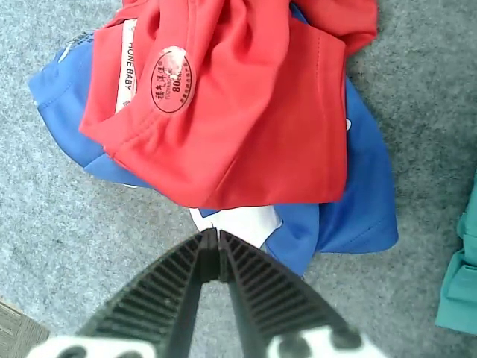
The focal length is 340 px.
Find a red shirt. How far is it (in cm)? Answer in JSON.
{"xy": [246, 112], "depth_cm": 16.9}
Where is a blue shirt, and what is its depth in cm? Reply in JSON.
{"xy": [358, 209], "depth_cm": 22.7}
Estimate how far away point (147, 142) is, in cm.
17.3
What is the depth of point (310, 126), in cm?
20.2
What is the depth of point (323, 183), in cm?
20.7
